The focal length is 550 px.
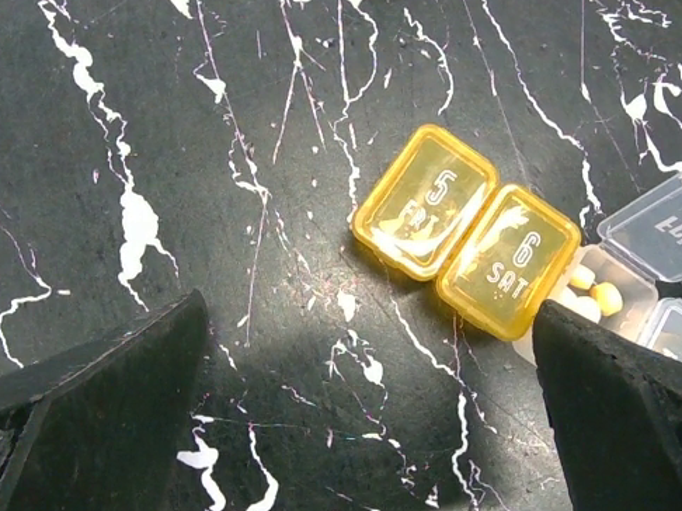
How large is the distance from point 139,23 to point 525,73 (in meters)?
0.132

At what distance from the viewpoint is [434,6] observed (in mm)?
189

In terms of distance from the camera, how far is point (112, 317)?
0.552ft

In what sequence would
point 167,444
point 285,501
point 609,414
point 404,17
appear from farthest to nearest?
point 404,17 → point 285,501 → point 167,444 → point 609,414

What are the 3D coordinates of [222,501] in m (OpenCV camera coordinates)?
(-0.034, 0.071, 0.162)

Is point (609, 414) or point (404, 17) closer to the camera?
point (609, 414)

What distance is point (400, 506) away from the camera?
0.538 feet

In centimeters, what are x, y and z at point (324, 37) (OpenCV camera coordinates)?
(-0.5, -7.4, 18.5)

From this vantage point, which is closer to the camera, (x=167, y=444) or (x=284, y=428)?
(x=167, y=444)

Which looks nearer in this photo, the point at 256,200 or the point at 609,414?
the point at 609,414

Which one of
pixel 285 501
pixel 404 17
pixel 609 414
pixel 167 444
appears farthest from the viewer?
pixel 404 17

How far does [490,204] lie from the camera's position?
0.508 feet

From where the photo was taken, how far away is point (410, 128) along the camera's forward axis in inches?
7.16

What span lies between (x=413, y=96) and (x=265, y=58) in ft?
0.166

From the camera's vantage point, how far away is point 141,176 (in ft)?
0.574

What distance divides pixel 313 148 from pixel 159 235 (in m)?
0.055

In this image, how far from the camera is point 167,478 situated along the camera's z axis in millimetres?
129

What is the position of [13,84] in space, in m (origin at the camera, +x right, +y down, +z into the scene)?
(-0.103, -0.054, 0.177)

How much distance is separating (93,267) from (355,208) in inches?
3.23

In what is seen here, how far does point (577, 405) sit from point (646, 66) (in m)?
0.140

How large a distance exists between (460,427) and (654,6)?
168 millimetres

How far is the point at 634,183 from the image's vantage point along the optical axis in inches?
7.21

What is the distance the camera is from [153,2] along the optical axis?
0.184 meters
